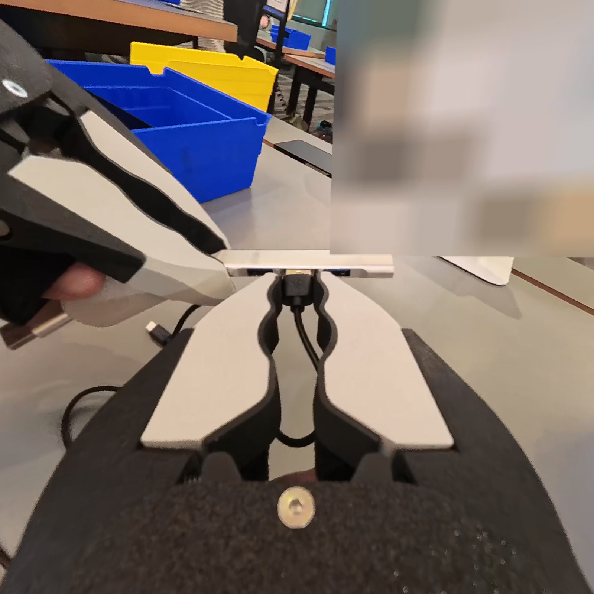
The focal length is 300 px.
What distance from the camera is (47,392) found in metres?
0.195

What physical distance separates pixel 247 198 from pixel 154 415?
0.409 m

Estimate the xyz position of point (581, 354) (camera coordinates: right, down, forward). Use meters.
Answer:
(0.335, 0.067, 0.346)

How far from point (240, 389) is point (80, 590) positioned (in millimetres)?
41

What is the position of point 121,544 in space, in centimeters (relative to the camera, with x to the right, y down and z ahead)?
(-2.6, 3.7, 4.5)

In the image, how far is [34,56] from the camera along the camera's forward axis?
113mm

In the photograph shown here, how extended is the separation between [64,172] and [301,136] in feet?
2.320

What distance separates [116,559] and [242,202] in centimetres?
42.4

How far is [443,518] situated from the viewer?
47 millimetres

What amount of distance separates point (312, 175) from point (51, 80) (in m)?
0.482

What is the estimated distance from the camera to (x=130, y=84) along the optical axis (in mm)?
434

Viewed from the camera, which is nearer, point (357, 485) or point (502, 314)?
point (357, 485)

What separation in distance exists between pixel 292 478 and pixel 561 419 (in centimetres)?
25.9

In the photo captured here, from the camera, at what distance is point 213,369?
0.080 meters

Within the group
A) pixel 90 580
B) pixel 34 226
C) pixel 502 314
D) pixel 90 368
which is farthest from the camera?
pixel 502 314

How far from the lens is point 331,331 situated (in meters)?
0.093

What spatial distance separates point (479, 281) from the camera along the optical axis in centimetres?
41.4

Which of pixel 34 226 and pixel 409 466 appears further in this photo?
pixel 34 226

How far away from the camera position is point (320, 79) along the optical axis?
8.046 ft

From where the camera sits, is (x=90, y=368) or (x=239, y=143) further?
(x=239, y=143)

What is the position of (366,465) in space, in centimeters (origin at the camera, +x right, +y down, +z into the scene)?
(1.4, 3.3, 5.8)

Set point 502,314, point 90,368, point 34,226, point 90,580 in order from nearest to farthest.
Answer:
1. point 90,580
2. point 34,226
3. point 90,368
4. point 502,314

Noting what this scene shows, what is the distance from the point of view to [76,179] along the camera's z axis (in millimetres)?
100
